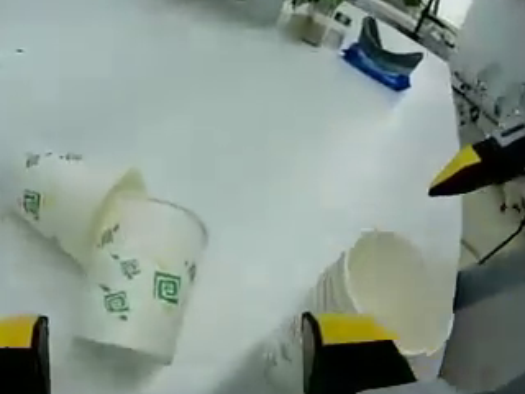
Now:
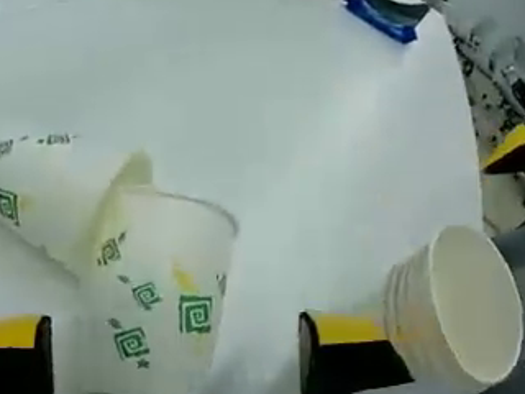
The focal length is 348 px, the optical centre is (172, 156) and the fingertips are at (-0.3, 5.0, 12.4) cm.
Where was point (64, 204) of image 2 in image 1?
[76, 205]
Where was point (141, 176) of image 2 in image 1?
[135, 186]
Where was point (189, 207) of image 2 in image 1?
[168, 210]
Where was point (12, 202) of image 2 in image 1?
[36, 200]
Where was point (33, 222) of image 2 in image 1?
[50, 218]
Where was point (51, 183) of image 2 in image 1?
[67, 188]
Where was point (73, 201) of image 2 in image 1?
[81, 203]
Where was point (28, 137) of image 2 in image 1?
[52, 153]
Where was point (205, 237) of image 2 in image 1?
[180, 234]
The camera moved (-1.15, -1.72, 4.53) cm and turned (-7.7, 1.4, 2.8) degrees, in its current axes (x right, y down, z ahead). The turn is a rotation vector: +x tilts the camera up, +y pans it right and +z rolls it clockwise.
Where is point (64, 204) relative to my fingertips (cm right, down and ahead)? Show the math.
In image 1: (76, 205)
Lens distortion: small
Without the rotation = (76, 205) rotated by (7.7, -1.4, -2.8) degrees = (69, 163)
Parallax in y = 163 - 204 = -41 px
Pixels from centre = 163 - 156 = 7 px
Depth = (focal length * move down - pixels from centre * move ahead) / parallax = (348 * (-1.72) - 7 * 4.53) / (-41) = (-598.56 - 31.71) / (-41) = -630.27 / (-41) = 15.4 cm
Right of the camera ≈ -5.0 cm
Down from the camera ≈ 2.2 cm
Offset = (right, down, depth) - fingertips = (-5.0, 2.2, 15.4) - (-0.3, 5.0, 12.4) = (-4.7, -2.8, 3.0) cm
Would the fingertips close on that exact spot? no
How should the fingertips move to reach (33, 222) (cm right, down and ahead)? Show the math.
In image 1: (50, 218)
Lens distortion: significant, but it mostly cancels in the depth
Without the rotation = (50, 218) rotated by (7.7, -1.4, -2.8) degrees = (44, 177)
Parallax in y = 177 - 222 = -45 px
Pixels from centre = 177 - 156 = 21 px
Depth = (focal length * move down - pixels from centre * move ahead) / parallax = (348 * (-1.72) - 21 * 4.53) / (-45) = (-598.56 - 95.13) / (-45) = -693.69 / (-45) = 15.4 cm
Right of the camera ≈ -6.6 cm
Down from the camera ≈ 3.1 cm
Offset = (right, down, depth) - fingertips = (-6.6, 3.1, 15.4) - (-0.3, 5.0, 12.4) = (-6.3, -1.9, 3.0) cm
Would the fingertips close on that exact spot? no
